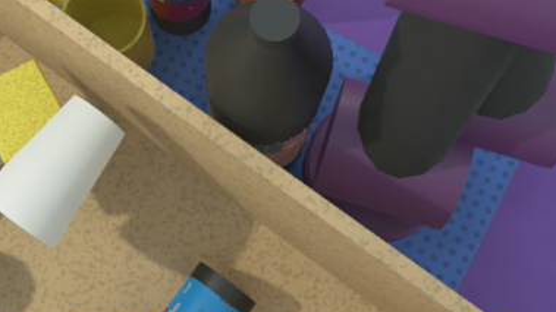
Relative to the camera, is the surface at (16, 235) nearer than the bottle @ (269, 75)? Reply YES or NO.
NO
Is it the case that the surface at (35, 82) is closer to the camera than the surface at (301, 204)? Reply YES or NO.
NO
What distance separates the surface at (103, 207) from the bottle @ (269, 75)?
306 mm
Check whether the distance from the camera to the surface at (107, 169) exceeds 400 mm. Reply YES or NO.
YES
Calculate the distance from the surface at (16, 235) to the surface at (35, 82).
159 mm
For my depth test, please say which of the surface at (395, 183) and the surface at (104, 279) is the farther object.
the surface at (104, 279)
